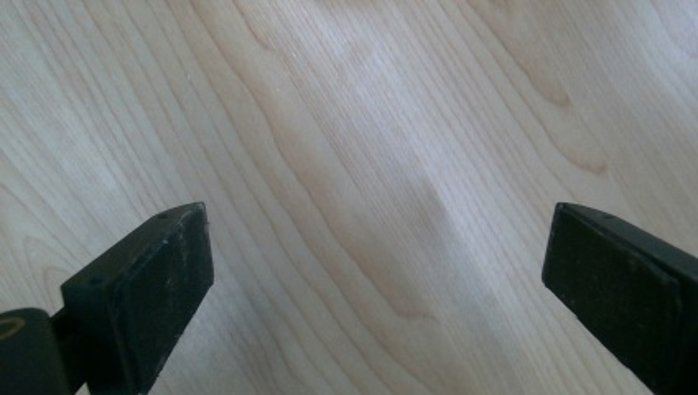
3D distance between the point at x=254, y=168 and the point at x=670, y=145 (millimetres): 177
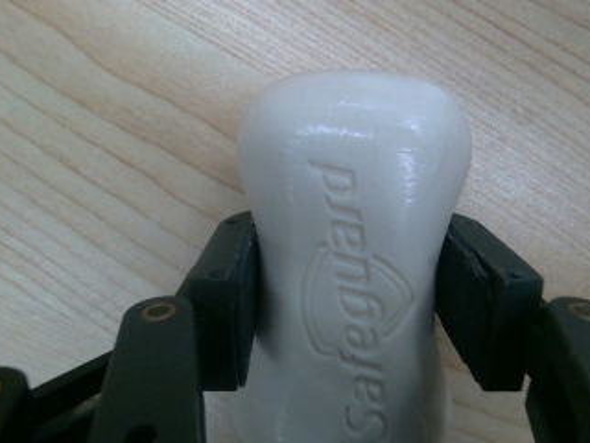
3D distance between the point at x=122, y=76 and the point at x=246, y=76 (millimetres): 33
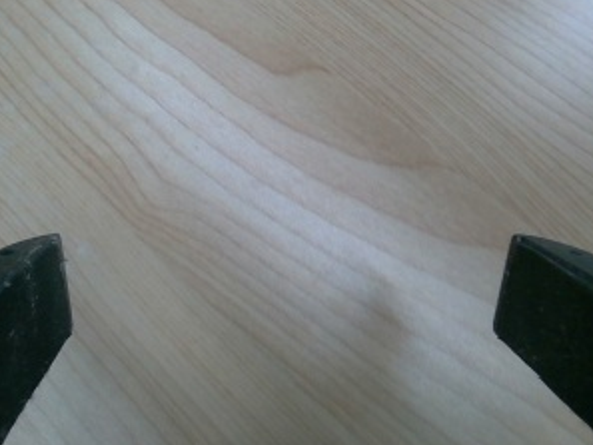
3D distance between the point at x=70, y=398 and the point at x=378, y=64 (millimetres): 147
